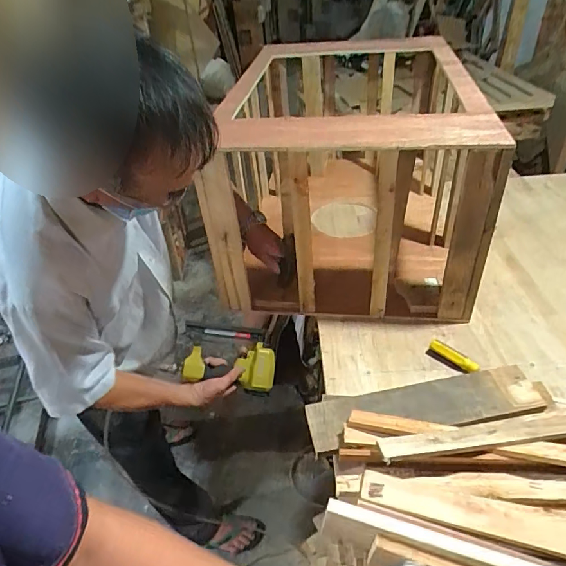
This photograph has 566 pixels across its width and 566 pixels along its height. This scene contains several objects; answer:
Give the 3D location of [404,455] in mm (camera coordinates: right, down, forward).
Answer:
(161, 230, 582)

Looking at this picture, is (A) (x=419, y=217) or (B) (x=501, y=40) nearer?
(A) (x=419, y=217)

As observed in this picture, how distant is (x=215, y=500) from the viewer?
1.326 meters

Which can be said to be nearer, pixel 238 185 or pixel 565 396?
pixel 565 396

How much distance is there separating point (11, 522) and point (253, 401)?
54.04 inches

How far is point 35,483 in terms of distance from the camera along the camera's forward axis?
318mm

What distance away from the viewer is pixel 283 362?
1609 millimetres

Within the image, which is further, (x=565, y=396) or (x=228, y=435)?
(x=228, y=435)

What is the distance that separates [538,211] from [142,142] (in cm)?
98.9

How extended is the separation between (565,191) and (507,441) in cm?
81.5

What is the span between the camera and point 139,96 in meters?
0.505

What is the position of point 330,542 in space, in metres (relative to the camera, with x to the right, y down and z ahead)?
(0.118, 0.637, 1.074)

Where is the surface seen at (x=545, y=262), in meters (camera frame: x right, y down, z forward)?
(0.588, -0.045, 0.982)

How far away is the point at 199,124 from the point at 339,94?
136.6 centimetres

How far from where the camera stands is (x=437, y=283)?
37.26 inches

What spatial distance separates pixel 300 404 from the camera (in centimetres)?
159.1

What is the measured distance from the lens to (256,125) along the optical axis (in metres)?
0.822

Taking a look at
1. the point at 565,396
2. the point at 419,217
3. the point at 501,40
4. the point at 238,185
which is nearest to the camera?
the point at 565,396

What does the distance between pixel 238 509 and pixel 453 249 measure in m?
1.002

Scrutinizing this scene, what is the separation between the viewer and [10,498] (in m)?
0.291

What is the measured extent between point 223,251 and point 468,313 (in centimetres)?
50.8

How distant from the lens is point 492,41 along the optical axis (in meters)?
1.731

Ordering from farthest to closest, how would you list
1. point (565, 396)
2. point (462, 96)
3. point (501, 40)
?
point (501, 40) > point (462, 96) > point (565, 396)
